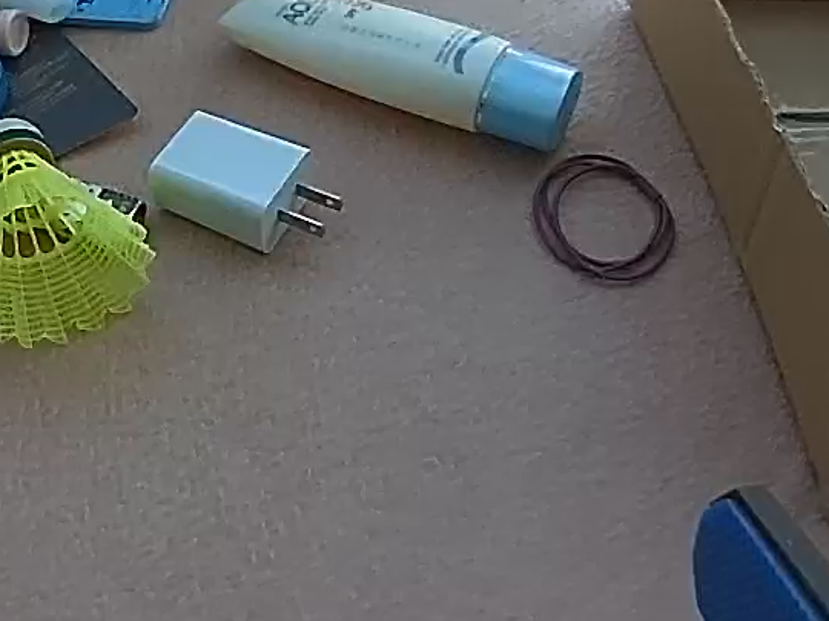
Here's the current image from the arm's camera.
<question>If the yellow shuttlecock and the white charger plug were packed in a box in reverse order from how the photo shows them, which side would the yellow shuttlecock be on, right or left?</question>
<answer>right</answer>
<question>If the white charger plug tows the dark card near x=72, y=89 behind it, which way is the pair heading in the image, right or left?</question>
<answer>right</answer>
